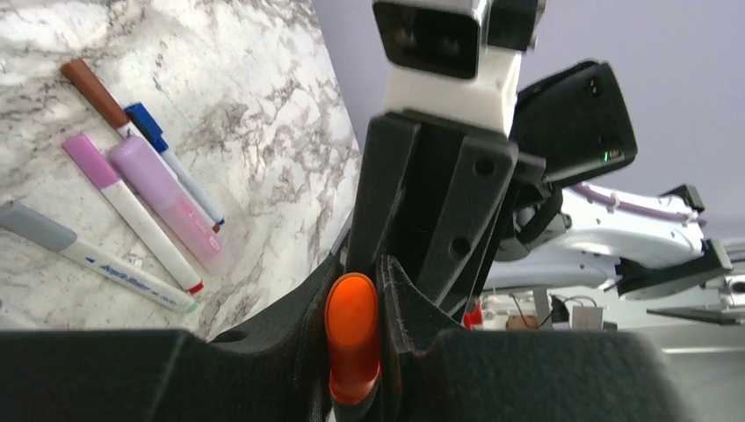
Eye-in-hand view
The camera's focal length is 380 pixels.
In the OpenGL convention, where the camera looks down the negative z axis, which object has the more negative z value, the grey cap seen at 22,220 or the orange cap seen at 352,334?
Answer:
the grey cap
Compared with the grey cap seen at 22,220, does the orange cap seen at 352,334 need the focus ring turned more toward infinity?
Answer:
no
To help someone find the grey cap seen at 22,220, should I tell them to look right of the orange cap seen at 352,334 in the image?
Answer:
no
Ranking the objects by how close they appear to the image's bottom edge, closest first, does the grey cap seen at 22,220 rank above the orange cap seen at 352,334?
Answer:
no
